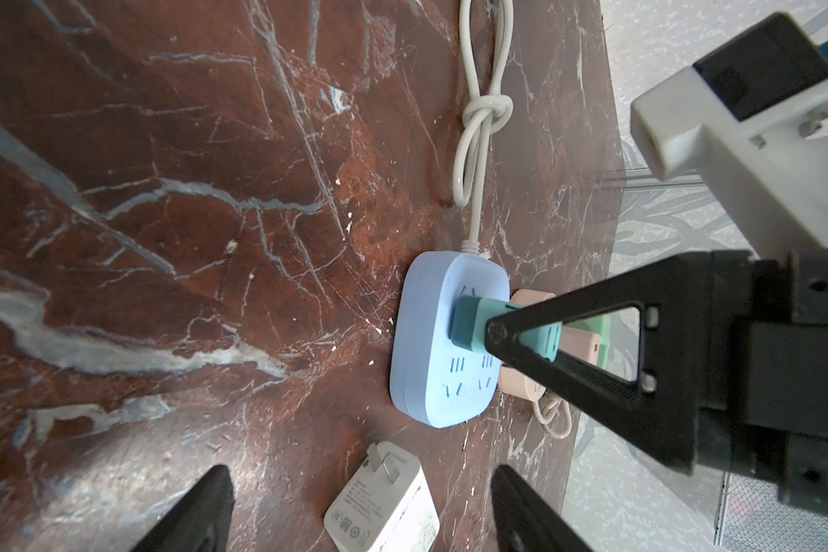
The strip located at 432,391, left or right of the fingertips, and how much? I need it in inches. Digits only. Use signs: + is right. 1.5
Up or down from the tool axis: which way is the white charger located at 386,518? down
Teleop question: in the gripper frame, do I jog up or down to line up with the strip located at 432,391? down
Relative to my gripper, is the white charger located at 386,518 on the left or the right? right
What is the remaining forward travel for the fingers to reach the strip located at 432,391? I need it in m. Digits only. 0.083
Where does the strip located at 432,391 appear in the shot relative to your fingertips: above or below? above
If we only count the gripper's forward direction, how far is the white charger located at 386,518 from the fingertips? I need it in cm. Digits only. 4.0
